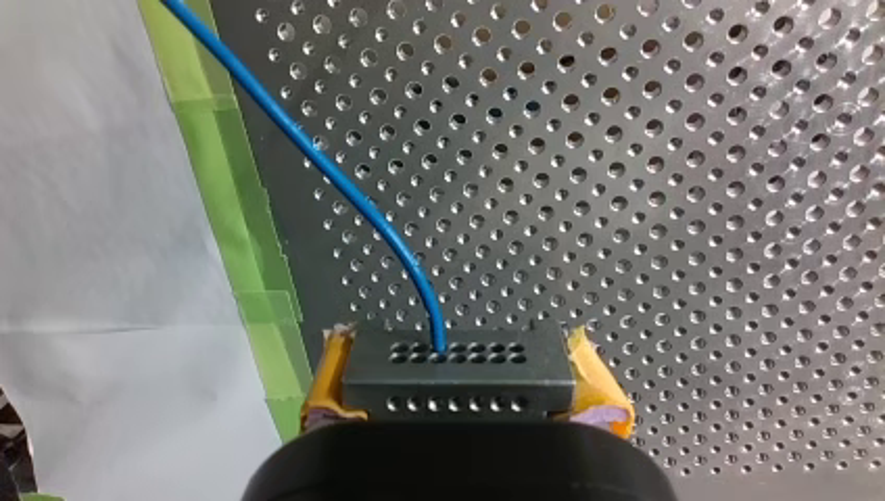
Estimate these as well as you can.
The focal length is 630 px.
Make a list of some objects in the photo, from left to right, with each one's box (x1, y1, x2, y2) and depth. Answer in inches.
white paper sheet: [0, 0, 280, 501], 18.9 in
green tape: [140, 0, 311, 440], 13.9 in

